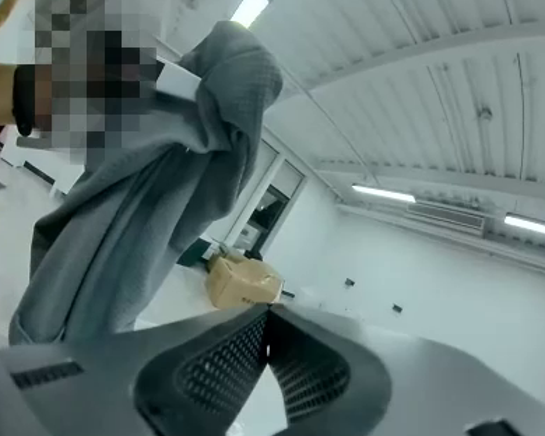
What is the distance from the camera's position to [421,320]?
2885 millimetres

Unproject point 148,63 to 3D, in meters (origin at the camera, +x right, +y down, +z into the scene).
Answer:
(-0.106, -0.130, 0.137)

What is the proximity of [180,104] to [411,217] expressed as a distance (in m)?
4.130

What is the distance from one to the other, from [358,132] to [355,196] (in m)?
2.097

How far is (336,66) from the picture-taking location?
1.785 meters

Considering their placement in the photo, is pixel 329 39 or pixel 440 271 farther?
pixel 440 271

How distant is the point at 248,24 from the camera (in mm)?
1376

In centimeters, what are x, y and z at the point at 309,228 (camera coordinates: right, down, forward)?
(83.4, 23.9, 470.3)

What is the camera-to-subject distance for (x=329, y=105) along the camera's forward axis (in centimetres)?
243.8

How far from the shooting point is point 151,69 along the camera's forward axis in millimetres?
140

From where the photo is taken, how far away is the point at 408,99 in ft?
5.463

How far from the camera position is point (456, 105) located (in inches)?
53.70

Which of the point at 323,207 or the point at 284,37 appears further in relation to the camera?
the point at 323,207

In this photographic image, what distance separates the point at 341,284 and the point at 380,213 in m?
1.707

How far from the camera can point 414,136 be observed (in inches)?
80.73

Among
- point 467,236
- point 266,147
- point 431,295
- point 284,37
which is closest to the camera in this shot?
point 284,37

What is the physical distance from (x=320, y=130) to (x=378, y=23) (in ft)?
6.435

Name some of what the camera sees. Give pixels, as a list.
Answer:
- cloth (155, 180)
